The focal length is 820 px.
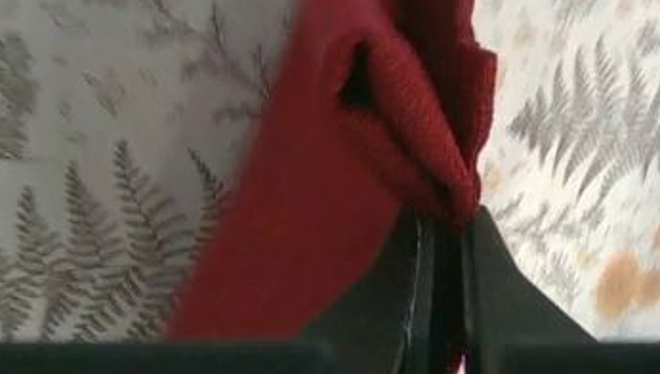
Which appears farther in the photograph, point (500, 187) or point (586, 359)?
point (500, 187)

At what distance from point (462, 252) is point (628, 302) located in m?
0.48

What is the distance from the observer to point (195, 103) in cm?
34.8

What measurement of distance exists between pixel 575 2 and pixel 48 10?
0.28 m

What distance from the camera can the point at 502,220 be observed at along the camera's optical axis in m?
0.46

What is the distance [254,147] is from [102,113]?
0.06 m

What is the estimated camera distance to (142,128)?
33.9 cm

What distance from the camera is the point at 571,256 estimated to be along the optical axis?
1.654 feet

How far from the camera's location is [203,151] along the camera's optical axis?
1.168 ft

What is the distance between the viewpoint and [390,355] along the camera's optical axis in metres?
0.08

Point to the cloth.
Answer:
(376, 81)

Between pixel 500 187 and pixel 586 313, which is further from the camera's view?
pixel 586 313

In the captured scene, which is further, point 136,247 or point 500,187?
point 500,187

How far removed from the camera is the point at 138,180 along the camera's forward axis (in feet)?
1.13

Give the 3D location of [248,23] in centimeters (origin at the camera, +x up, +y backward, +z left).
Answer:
(6.9, -35.1, 3.3)

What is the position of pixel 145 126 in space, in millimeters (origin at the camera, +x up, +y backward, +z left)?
(25, -340, 71)

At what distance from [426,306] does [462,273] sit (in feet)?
0.05

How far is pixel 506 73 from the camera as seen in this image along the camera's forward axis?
0.44 m
